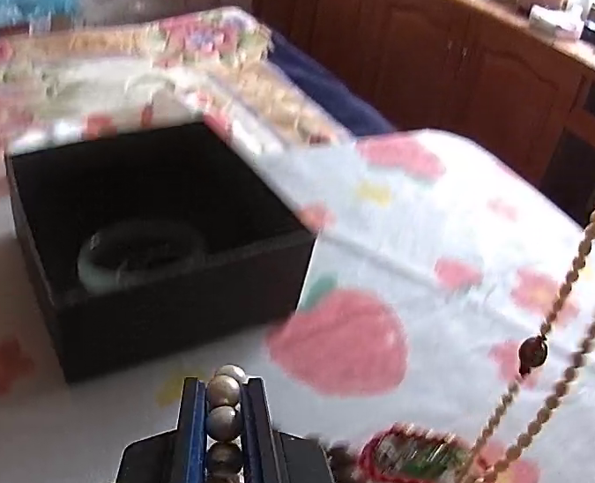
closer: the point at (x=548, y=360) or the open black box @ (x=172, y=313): The open black box @ (x=172, y=313).
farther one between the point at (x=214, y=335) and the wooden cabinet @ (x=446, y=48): The wooden cabinet @ (x=446, y=48).
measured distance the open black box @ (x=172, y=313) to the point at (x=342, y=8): 181 centimetres.
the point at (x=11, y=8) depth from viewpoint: 160 centimetres.
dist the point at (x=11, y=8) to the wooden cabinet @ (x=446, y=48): 147 centimetres.
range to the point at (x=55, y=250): 29 centimetres.
